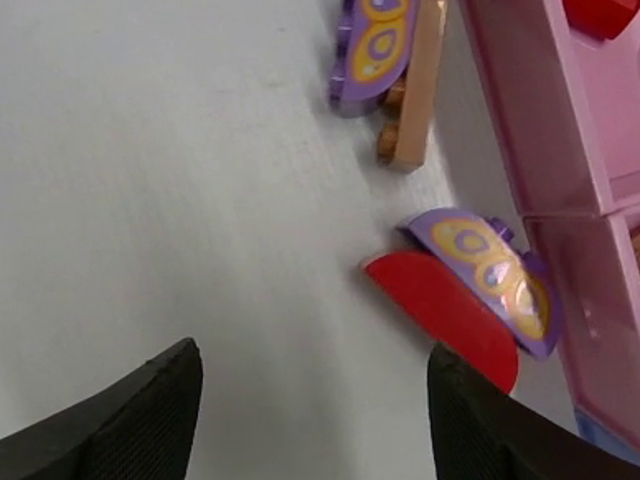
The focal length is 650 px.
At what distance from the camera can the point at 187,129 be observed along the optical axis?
23.7cm

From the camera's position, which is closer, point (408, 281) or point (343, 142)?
point (408, 281)

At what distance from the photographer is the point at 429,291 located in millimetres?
206

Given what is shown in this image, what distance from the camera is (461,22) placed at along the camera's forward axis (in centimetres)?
23.5

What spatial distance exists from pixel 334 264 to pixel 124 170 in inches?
3.27

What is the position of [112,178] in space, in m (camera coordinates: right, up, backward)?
(-0.075, 0.022, -0.238)

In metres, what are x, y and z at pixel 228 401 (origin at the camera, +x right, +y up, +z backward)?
(-0.034, -0.060, -0.239)

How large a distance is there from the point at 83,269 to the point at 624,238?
7.14 inches

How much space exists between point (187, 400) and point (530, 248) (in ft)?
0.487

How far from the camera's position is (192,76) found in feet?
0.776

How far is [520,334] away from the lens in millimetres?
206

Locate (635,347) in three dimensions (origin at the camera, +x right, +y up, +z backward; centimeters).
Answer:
(8.4, -2.8, -16.7)

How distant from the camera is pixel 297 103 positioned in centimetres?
23.6

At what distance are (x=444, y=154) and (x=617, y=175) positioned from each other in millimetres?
63

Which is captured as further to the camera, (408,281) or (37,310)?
(37,310)

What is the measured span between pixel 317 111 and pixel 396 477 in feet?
0.457

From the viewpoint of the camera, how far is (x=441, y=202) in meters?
0.237

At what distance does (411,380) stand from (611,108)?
0.122 meters

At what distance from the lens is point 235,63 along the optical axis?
0.236 m

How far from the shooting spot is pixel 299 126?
236 millimetres
